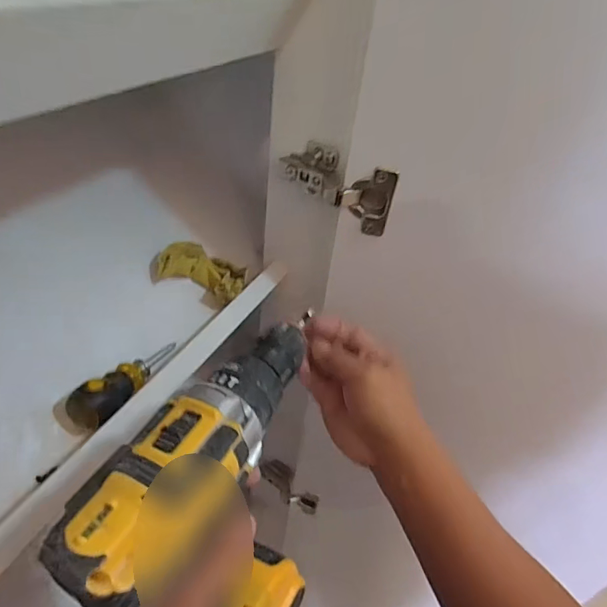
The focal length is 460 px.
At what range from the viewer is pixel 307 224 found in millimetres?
474

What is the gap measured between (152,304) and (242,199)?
24.4 centimetres

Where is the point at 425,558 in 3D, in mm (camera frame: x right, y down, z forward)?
(95, 200, 359)

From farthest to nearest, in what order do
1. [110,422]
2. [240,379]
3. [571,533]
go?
[571,533], [110,422], [240,379]

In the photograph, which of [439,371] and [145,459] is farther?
[439,371]

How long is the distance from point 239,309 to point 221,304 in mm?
22

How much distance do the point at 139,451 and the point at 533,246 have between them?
731 millimetres

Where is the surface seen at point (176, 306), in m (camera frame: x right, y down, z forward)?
(-0.124, 0.003, 0.447)

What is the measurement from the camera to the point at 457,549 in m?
0.34

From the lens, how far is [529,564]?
1.115ft

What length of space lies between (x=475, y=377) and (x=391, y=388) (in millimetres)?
452

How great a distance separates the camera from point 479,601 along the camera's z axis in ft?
1.08

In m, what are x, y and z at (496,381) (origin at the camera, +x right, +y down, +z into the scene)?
(0.312, 0.127, 0.748)

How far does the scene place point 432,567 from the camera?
1.166 feet

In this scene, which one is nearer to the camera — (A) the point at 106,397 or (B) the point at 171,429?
(B) the point at 171,429

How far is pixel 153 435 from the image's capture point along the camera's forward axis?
0.24 metres

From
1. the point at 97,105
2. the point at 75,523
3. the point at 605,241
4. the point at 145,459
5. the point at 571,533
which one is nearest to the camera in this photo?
the point at 75,523

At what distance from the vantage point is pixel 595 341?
0.67 m

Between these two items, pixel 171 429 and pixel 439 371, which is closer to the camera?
pixel 171 429

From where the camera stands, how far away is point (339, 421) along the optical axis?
392 millimetres

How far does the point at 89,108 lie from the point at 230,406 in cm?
29.9

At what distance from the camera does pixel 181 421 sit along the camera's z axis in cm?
24.8

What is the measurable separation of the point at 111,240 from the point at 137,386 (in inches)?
5.50
